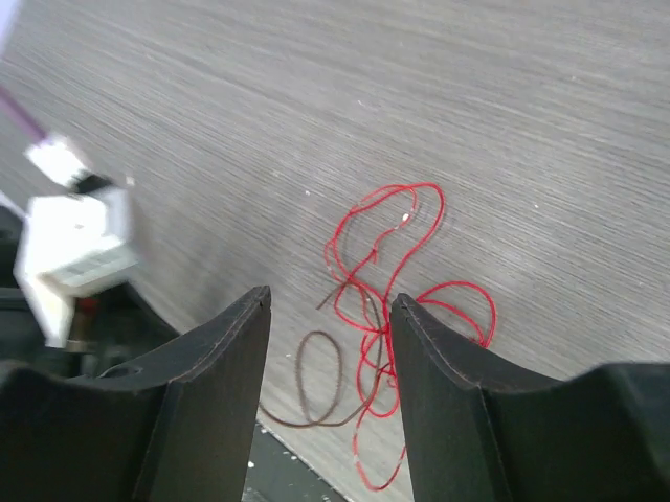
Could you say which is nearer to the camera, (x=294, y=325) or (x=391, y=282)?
(x=391, y=282)

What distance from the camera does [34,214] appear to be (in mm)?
180

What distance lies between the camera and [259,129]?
0.340 metres

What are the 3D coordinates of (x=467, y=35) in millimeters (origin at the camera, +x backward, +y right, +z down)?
(-278, 89, -147)

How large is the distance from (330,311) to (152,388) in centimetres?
24.3

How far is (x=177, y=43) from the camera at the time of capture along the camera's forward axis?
389mm

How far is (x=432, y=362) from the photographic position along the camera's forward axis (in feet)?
0.282

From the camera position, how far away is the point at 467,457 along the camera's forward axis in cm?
6.5

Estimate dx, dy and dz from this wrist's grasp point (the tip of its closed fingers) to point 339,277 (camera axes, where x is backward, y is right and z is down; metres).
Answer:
(-0.149, 0.005, 0.002)

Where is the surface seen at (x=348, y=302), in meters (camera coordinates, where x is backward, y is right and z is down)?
(-0.293, 0.008, 0.037)

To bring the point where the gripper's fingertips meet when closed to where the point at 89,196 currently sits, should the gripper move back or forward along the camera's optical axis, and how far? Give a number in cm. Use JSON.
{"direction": "forward", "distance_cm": 3.3}

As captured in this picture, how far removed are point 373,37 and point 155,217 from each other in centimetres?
24.5

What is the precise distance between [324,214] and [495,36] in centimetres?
16.8

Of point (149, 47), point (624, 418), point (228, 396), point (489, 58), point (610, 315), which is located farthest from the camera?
point (149, 47)

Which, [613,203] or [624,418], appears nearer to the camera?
[624,418]

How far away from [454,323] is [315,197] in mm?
136

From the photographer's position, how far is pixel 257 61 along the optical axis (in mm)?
348

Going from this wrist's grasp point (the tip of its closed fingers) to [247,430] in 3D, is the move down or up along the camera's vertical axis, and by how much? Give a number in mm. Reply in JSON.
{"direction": "down", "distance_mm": 33}

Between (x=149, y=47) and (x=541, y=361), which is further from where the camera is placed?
(x=149, y=47)

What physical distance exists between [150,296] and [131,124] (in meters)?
0.173

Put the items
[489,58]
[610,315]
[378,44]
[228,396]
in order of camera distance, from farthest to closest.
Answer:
[378,44] → [489,58] → [610,315] → [228,396]

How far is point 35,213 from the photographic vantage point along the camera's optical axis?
0.180 m

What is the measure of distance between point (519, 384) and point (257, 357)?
0.268ft

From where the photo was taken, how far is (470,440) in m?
0.063

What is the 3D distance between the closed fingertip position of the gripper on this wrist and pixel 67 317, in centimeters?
14.2

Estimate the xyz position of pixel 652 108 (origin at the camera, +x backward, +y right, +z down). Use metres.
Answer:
(-0.231, 0.180, -0.081)

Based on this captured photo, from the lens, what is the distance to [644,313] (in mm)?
223
